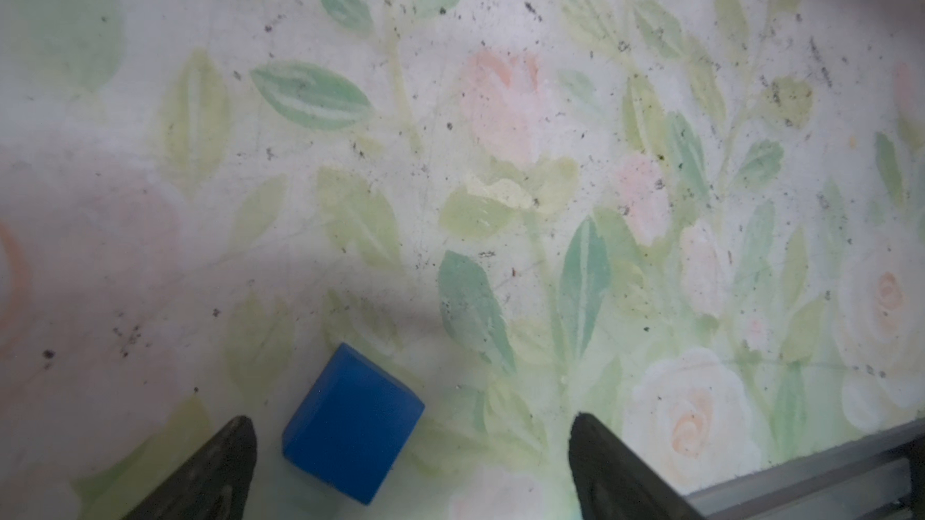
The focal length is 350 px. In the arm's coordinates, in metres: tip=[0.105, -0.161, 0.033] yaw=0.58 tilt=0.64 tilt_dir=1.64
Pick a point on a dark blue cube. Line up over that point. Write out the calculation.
Dark blue cube: at (345, 434)
Where the gripper would land: (400, 425)
Error right in the image ≈ -0.016 m
Error up in the image ≈ 0.000 m
Image right, in the arm's axes = (cos(yaw), sin(yaw)) = (cos(0.58), sin(0.58)) = (0.836, 0.548)
Image up, in the arm's axes = (-sin(yaw), cos(yaw)) = (-0.548, 0.836)
Move = error right × image right + error up × image up = -0.016 × (0.836, 0.548) + 0.000 × (-0.548, 0.836) = (-0.013, -0.009) m
New position = tip + move = (0.105, -0.161) + (-0.013, -0.009) = (0.092, -0.170) m
Distance to move = √((-0.013)² + (-0.009)²) = 0.016 m
Lined up before the move (within 0.02 m)? 0.016 < 0.02, so yes
